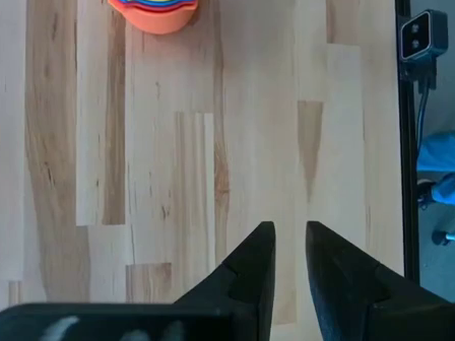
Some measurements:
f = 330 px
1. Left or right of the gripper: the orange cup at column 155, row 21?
Left
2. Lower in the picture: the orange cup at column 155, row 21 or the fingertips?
The fingertips
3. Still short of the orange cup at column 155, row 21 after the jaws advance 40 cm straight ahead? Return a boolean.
False
